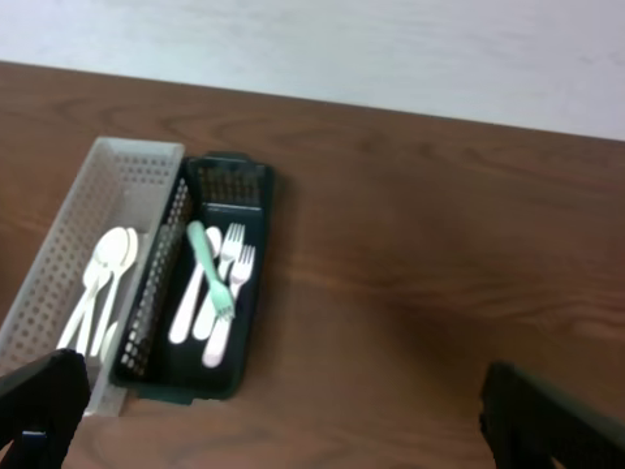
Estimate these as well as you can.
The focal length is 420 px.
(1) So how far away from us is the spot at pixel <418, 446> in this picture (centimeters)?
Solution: Depth: 45.4 centimeters.
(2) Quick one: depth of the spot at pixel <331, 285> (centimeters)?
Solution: It's about 54.8 centimeters away.
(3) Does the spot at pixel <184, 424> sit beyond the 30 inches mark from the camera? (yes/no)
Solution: No.
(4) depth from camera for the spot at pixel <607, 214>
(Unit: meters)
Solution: I'd estimate 0.632 meters.
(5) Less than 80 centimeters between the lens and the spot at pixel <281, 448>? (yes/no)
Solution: Yes.
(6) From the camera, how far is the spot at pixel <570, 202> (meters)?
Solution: The depth is 0.641 meters.
